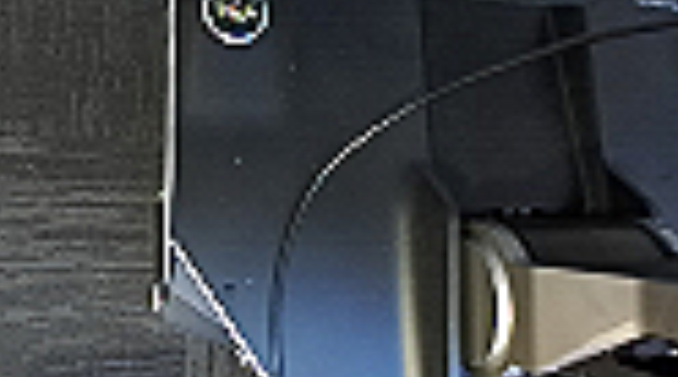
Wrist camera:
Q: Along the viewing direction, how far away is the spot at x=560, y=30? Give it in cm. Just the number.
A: 55.2
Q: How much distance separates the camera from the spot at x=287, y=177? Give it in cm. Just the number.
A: 40.8
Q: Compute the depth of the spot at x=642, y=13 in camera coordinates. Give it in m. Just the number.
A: 0.546
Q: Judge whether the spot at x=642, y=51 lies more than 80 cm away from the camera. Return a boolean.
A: False
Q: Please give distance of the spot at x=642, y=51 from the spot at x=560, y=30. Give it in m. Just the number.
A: 0.089
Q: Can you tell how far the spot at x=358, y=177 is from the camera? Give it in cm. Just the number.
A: 42.4
